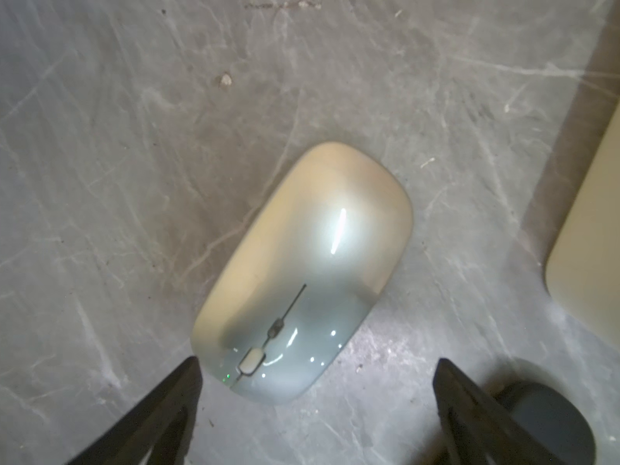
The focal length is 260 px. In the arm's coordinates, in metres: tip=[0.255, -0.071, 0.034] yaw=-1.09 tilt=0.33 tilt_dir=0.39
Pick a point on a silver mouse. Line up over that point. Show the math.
Silver mouse: pixel (293, 296)
Where the gripper would land: (311, 358)
Error right in the image: about -0.006 m
Error up in the image: about 0.025 m
Image right, in the arm's axes = (cos(yaw), sin(yaw)) = (cos(-1.09), sin(-1.09)) = (0.462, -0.887)
Image up, in the arm's axes = (-sin(yaw), cos(yaw)) = (0.887, 0.462)
Move = error right * image right + error up * image up = -0.006 * (0.462, -0.887) + 0.025 * (0.887, 0.462) = (0.019, 0.017) m
Goal = tip + move = (0.255, -0.071) + (0.019, 0.017) = (0.274, -0.054) m
Distance to move = sqrt(0.019^2 + 0.017^2) = 0.025 m
Already lined up (within 0.02 m)? 0.025 >= 0.02, so no
